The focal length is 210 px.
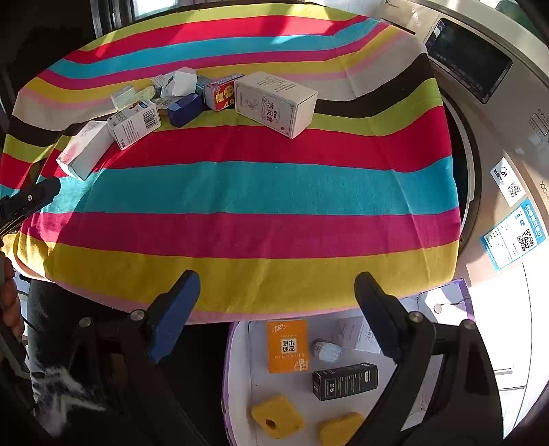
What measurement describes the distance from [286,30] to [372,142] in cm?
36.2

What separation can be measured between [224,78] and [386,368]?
498 mm

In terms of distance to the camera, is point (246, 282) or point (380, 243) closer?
point (246, 282)

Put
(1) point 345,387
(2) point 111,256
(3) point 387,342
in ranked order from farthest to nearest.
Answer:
(1) point 345,387 > (2) point 111,256 > (3) point 387,342

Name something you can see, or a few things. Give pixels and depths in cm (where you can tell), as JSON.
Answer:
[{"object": "striped cloth", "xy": [261, 192], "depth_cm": 20.2}, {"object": "black box", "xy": [345, 381], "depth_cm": 19.5}, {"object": "orange pack", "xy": [287, 345], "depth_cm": 22.6}, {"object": "washing machine", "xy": [498, 144]}]

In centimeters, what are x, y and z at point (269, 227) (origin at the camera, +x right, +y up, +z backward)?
(-0.8, -1.3, -18.4)

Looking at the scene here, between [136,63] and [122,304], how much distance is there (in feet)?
1.736

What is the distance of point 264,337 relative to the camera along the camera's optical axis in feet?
0.817

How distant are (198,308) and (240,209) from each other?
0.095 metres

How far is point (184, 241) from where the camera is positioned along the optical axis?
6.66 inches

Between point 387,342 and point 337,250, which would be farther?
point 337,250

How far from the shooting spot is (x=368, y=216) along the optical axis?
200 mm

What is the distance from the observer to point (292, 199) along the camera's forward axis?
0.661 feet

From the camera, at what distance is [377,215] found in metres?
0.201

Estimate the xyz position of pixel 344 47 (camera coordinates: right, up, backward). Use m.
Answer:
(0.138, 0.351, -0.331)

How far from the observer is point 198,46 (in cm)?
35.2

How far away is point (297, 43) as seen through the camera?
0.361 m

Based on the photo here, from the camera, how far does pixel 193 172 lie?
0.208 m
